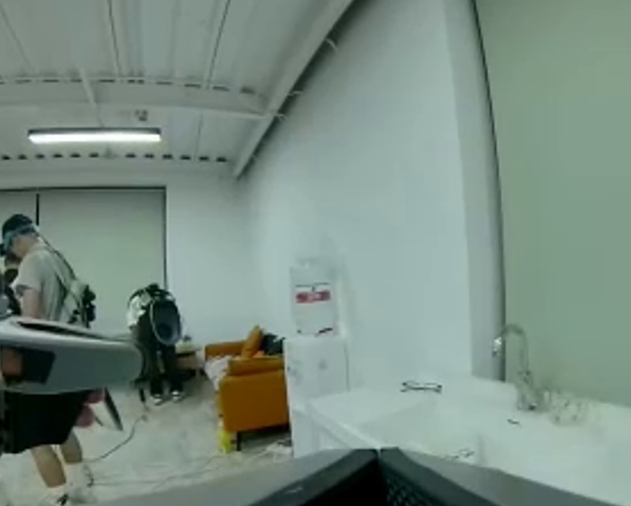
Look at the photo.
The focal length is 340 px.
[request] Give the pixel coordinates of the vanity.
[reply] 593,447
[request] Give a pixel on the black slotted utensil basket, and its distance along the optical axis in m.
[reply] The camera can't see the black slotted utensil basket from here.
